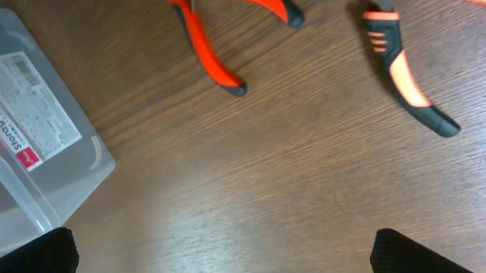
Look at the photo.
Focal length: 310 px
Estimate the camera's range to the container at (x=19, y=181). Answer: 7.8 in
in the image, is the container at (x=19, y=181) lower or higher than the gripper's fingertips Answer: higher
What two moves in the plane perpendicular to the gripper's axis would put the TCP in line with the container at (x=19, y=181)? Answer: left: 5.2 in and down: 1.6 in
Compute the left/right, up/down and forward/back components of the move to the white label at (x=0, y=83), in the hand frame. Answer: left: 6.2 in, up: 0.5 in and forward: 5.4 in
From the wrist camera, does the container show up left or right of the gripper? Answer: left
